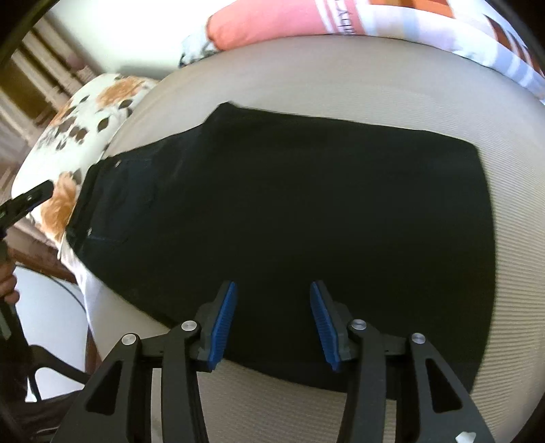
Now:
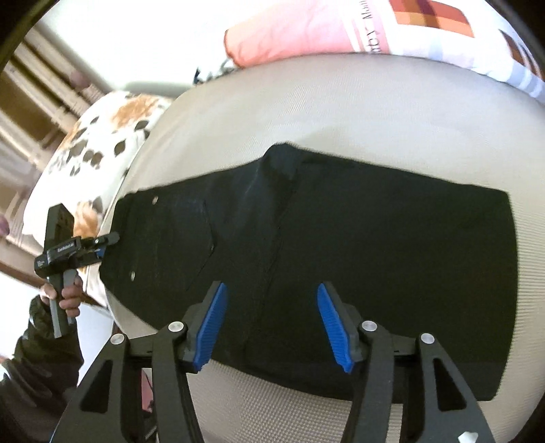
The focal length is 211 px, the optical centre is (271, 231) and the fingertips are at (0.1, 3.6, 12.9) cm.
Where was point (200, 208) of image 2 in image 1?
[149, 164]
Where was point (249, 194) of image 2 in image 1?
[190, 149]
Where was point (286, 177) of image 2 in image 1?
[223, 132]
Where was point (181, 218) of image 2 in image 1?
[133, 176]
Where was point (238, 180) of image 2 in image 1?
[186, 139]
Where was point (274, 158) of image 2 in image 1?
[216, 117]
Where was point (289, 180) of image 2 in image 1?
[225, 134]
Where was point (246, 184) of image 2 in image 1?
[191, 141]
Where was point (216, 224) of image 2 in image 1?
[157, 176]
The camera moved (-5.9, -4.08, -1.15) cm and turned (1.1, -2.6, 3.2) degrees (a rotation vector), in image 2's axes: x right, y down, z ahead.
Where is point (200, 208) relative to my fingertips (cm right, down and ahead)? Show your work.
In image 1: (149, 164)
Lens distortion: too large to triangulate
Depth ~ 23.4 cm
Right of the camera ~ -8.2 cm
Down from the camera ~ -2.8 cm
From the fingertips = (right, down, depth) - fingertips = (-8.2, -2.8, 23.4) - (0.1, 3.6, 12.9) = (-8.3, -6.4, 10.5) cm
Between the fingers? no
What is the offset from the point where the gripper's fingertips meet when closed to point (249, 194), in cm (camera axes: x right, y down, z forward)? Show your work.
In image 1: (190, 149)
Lens distortion: too large to triangulate
Depth ~ 22.0 cm
Right of the camera ~ -2.4 cm
Down from the camera ~ -4.0 cm
From the fingertips = (right, down, depth) - fingertips = (-2.4, -4.0, 22.0) - (0.1, 3.6, 12.9) = (-2.5, -7.6, 9.1) cm
Between the fingers? no
